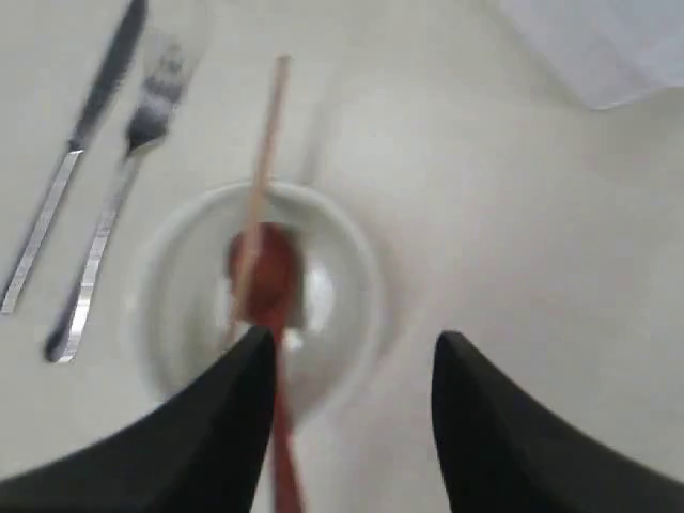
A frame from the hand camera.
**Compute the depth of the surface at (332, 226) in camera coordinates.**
Looks like 0.278 m.

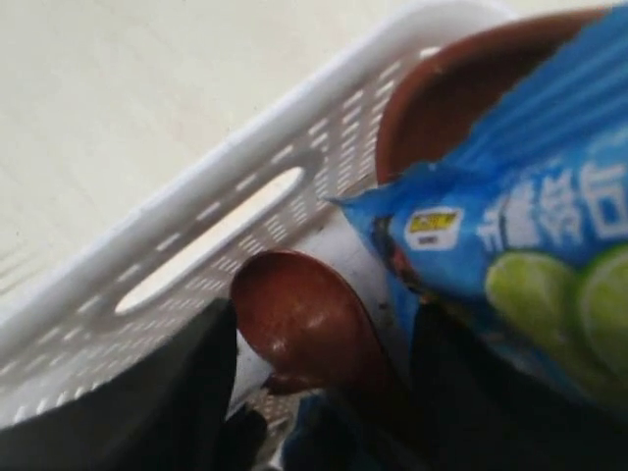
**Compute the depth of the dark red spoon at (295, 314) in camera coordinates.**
Looks like 0.119 m.

